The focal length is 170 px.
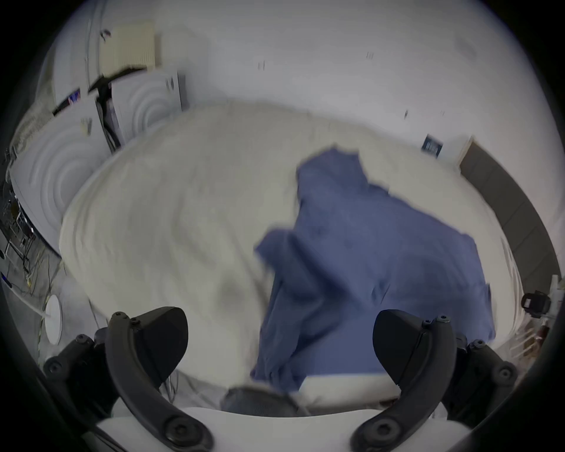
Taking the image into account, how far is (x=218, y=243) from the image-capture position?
24.9 cm

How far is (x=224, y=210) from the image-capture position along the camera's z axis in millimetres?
290

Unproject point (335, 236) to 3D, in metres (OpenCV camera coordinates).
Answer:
(0.086, 0.016, 0.265)

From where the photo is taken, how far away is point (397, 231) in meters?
0.276

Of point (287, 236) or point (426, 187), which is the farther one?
point (426, 187)

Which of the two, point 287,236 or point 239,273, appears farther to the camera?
point 287,236

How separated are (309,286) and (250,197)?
0.196m

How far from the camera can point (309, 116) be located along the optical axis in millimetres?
748

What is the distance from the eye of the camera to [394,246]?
0.258 m

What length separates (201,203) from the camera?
294 millimetres

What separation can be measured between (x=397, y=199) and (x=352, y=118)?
0.842 m

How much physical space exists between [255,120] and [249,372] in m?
0.762

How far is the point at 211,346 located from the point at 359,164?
0.523 meters

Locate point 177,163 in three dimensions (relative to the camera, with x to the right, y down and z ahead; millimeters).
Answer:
(-278, -168, 368)

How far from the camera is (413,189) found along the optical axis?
418mm

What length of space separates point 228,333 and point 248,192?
25.1cm

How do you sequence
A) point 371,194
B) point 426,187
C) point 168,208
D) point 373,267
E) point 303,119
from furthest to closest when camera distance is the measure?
point 303,119 → point 426,187 → point 371,194 → point 168,208 → point 373,267

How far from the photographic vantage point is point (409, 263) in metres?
0.255

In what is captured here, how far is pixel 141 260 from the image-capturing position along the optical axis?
0.688 feet

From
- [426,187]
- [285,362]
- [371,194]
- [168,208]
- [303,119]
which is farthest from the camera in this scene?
[303,119]

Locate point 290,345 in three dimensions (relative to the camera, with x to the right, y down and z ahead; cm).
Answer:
(0.9, 13.8, 16.3)

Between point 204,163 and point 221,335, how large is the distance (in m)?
0.375
